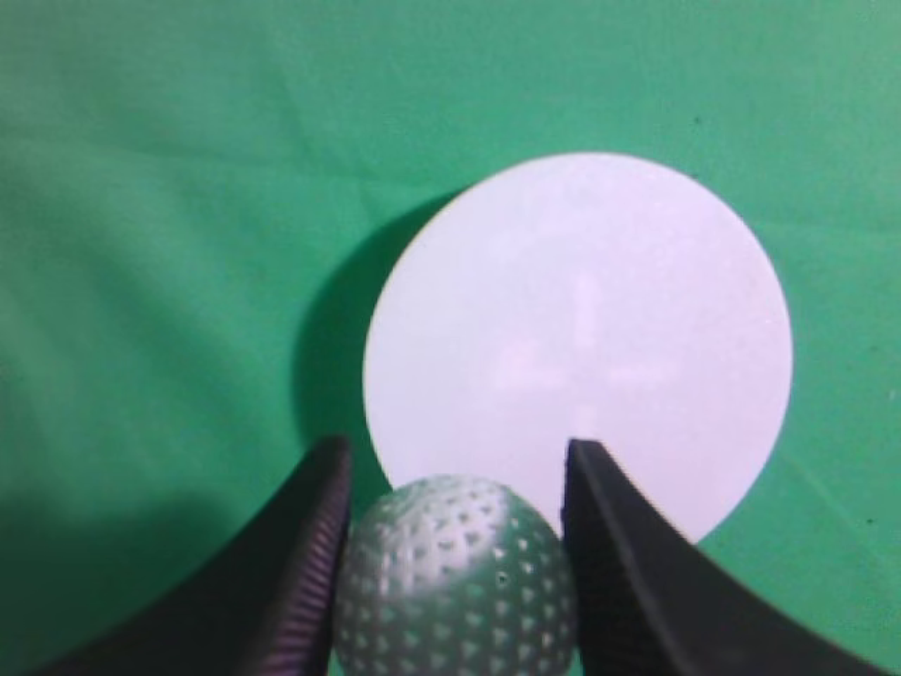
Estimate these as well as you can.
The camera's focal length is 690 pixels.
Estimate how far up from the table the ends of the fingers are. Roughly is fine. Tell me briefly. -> The tips are 0.09 metres up.
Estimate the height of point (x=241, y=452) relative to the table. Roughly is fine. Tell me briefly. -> It's 0.00 metres up.
